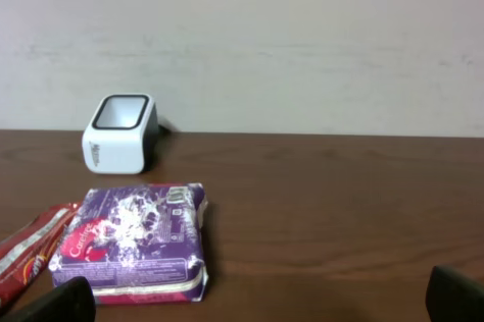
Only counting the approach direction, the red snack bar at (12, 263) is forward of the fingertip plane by 16.9 centimeters.
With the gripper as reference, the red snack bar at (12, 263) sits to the left.
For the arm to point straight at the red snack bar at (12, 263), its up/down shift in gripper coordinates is 12.1 centimeters down.
